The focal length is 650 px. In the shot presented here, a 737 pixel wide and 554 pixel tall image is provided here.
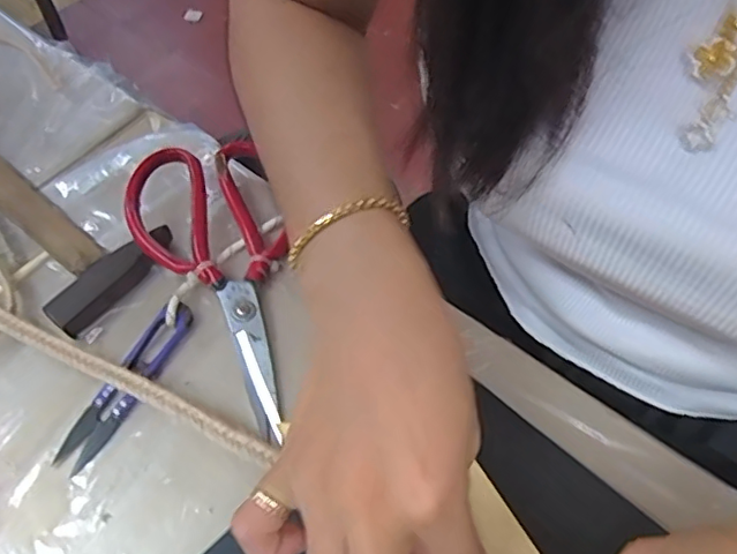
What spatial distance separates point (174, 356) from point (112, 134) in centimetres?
18.9

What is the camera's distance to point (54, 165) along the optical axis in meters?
0.443

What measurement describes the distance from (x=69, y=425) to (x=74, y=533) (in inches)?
2.18

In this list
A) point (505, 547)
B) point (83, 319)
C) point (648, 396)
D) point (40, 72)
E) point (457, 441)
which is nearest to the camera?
point (457, 441)

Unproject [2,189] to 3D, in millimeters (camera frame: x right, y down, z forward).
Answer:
(-228, -55, 406)

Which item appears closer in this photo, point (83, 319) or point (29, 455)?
point (29, 455)

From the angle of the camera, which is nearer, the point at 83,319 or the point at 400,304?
the point at 400,304

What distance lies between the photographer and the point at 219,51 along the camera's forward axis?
175.0 centimetres

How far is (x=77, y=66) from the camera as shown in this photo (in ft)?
1.635

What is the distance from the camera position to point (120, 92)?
47.7cm

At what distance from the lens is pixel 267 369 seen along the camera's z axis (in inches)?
13.75

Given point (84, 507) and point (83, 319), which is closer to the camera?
point (84, 507)

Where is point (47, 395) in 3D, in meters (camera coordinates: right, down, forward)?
(-0.171, 0.063, 0.349)

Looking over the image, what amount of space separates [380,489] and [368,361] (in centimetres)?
4.4

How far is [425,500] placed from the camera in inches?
8.56

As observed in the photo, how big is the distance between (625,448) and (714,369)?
5.9cm

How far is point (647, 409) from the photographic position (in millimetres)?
340

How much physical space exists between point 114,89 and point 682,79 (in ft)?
1.348

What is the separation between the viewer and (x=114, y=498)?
32.1cm

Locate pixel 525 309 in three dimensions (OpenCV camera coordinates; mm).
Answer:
(85, 18, 352)

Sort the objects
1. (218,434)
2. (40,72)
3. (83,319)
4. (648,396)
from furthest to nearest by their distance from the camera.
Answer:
(40,72)
(83,319)
(648,396)
(218,434)

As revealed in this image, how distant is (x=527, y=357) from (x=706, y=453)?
0.102 meters

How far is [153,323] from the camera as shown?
36.6cm
